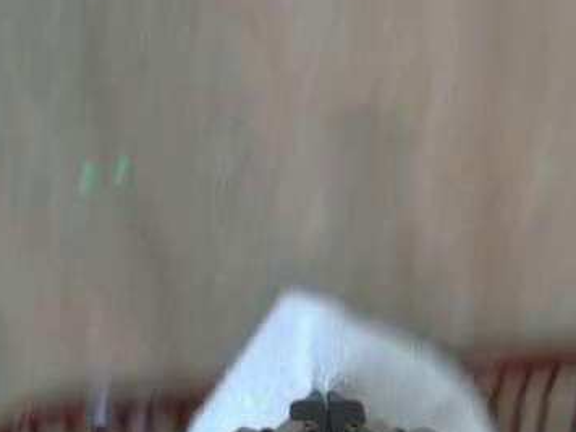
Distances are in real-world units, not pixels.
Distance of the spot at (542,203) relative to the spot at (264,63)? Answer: Roughly 0.165 m.
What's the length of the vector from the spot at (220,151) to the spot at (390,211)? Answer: Best guess: 0.097 m.
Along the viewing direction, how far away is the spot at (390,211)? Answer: It's about 0.294 m away.
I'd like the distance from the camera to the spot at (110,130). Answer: Maybe 0.274 m.
